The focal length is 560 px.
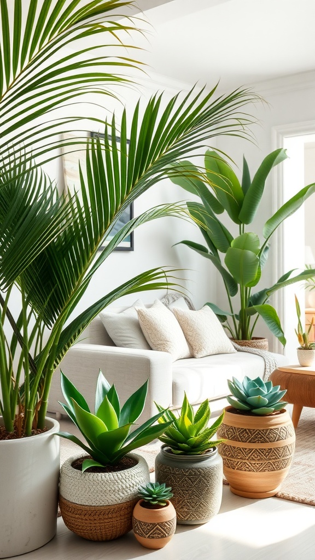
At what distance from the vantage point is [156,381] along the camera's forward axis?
10.3 ft

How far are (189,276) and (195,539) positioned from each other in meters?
3.72

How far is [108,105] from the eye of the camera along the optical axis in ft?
14.4

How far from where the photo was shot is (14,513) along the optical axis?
163cm

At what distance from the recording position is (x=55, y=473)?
1739 mm

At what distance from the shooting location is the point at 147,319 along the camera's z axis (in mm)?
3740

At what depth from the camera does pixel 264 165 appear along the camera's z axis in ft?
15.3

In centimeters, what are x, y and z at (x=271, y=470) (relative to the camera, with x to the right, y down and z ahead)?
(40, 68, 197)

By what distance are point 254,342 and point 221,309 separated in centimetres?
61

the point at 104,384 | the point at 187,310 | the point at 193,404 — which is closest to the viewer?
the point at 104,384

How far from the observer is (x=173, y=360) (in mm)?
3770

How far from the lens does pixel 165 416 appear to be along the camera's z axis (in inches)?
75.4

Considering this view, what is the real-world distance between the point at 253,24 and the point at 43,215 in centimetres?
292

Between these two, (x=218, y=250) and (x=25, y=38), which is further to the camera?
(x=218, y=250)

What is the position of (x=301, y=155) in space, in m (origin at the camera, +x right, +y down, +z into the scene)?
(1.37, -1.20, 5.34)

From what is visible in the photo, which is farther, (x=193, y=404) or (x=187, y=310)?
(x=187, y=310)

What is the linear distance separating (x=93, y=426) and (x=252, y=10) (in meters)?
3.09

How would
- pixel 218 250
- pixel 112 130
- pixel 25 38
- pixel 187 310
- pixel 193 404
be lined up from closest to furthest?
pixel 25 38, pixel 112 130, pixel 193 404, pixel 187 310, pixel 218 250

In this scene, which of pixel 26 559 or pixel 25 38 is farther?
pixel 26 559

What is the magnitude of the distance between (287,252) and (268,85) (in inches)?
61.5

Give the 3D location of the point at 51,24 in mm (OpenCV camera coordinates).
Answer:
(-226, -547, 1191)

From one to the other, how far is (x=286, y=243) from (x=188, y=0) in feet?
8.70

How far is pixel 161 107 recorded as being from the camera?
4961 millimetres
